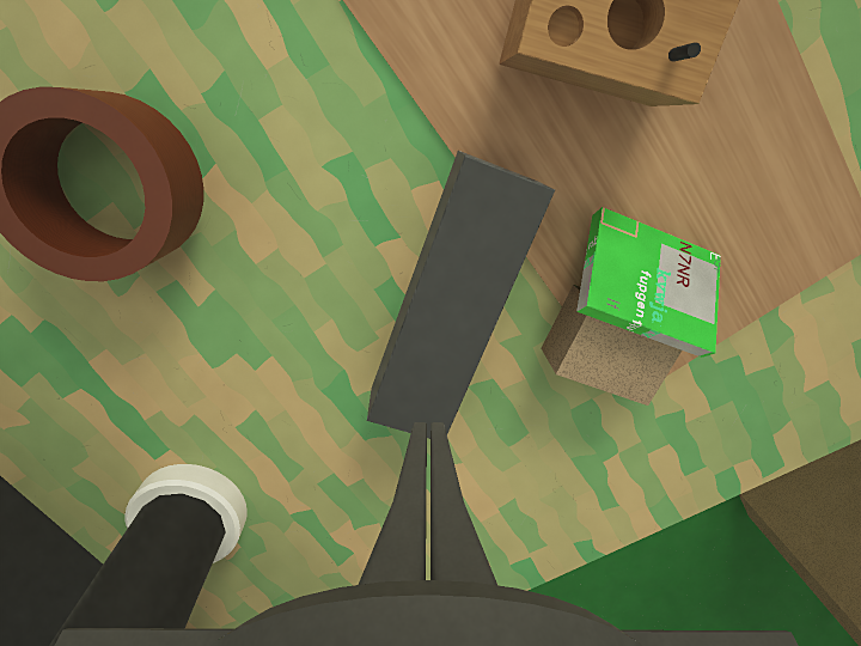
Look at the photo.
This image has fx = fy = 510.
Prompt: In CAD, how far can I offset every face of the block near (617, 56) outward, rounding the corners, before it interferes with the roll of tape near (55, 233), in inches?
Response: 7.8 inches

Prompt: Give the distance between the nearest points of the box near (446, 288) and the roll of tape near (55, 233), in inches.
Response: 5.7 inches

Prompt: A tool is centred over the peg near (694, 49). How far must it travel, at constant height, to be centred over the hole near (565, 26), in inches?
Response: 2.3 inches

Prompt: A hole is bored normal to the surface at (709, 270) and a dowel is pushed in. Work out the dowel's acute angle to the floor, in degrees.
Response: 49 degrees

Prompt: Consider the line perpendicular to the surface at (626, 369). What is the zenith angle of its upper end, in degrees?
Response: 0 degrees

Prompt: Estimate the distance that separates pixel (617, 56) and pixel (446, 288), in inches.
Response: 6.0 inches

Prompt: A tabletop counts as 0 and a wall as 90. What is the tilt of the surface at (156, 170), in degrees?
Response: 1 degree

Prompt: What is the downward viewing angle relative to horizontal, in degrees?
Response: 68 degrees

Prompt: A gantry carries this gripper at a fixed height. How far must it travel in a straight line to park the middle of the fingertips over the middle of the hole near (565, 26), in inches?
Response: 5.5 inches

